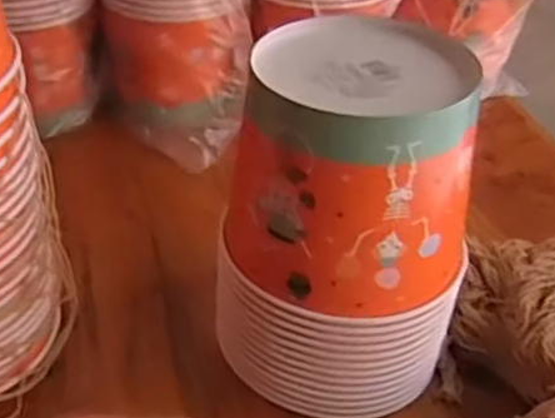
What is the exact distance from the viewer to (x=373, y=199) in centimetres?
39.6

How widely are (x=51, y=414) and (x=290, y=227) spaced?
0.22 metres

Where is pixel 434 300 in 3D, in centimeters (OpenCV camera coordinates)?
(9.6, 5.7, 46.0)

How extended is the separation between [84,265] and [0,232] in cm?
17.0

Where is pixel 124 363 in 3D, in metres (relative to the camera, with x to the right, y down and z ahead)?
(-0.116, 0.116, 0.519)

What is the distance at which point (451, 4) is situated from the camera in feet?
2.57

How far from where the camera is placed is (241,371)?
0.51 metres

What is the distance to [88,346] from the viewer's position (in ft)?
1.73

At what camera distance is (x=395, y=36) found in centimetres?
45.0

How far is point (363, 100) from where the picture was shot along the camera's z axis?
40.4cm

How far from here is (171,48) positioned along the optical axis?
0.70 m

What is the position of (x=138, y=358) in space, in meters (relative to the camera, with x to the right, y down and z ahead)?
(-0.107, 0.114, 0.525)

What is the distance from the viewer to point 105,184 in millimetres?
700

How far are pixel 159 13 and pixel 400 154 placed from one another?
0.38m

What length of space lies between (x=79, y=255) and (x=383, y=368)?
0.28 m

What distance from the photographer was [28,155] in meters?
0.43
